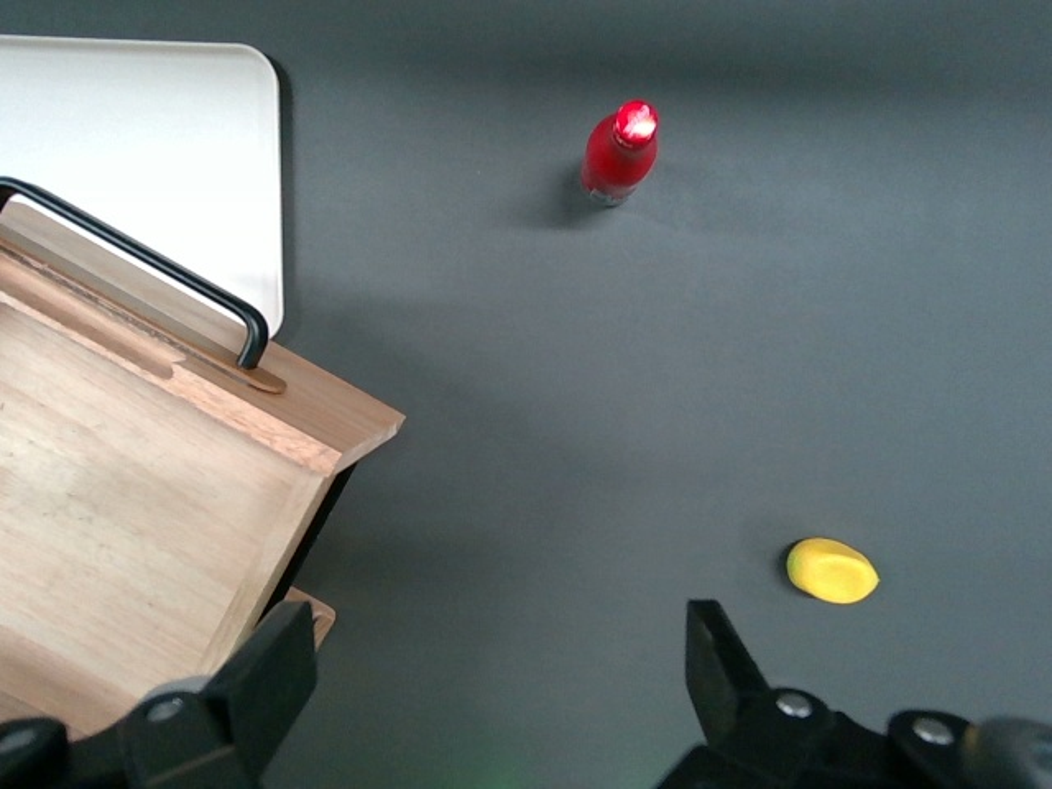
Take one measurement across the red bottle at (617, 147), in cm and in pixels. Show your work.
True span ~ 4.9 cm
Opposite edges: (596, 129), (647, 173)
Apparent span = sqrt((647 - 596)**2 + (173 - 129)**2) = 67 px
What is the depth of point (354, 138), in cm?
58.3
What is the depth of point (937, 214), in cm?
58.6
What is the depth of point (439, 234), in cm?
59.5
